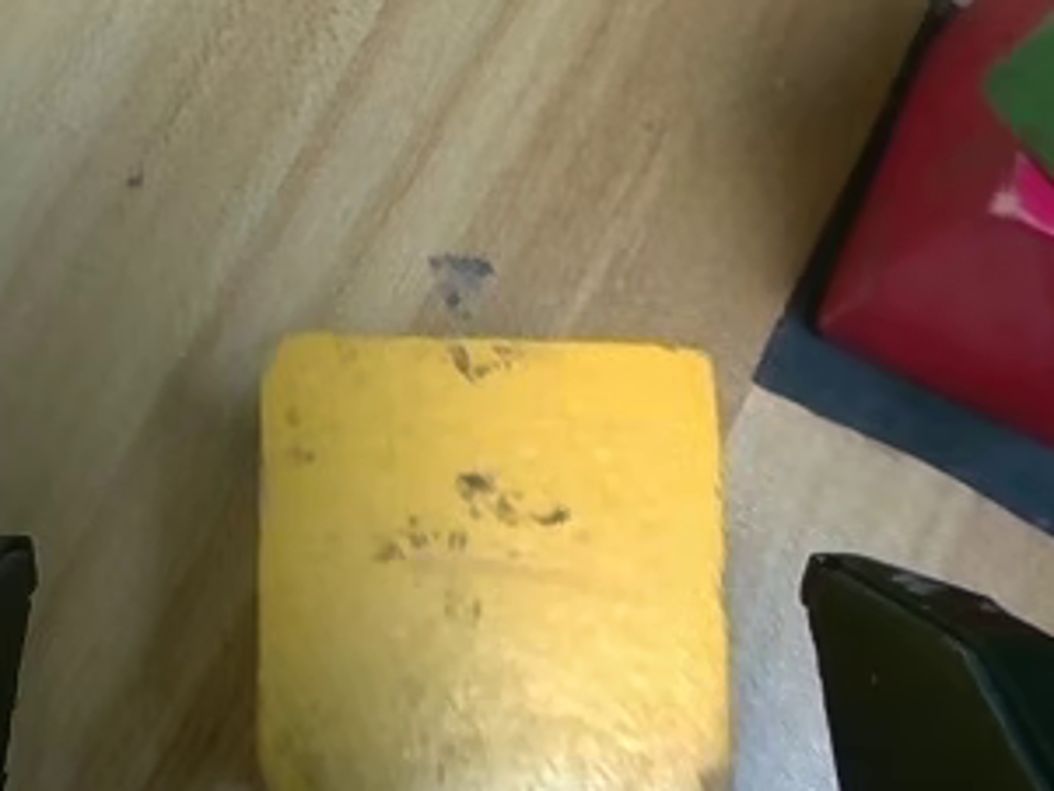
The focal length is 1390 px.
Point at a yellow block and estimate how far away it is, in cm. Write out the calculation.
Location: (498, 572)
Opposite edges: (256, 571), (725, 580)
Size in the image = √((725 − 256)² + (580 − 571)²) = 469 px
Actual size ≈ 3.8 cm
Distance from the camera = focal length × actual size ÷ size in the image = 1390 × 3.8 ÷ 469 = 11.3 cm
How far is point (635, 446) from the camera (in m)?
0.114
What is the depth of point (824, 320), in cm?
15.3
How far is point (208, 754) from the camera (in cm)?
14.6
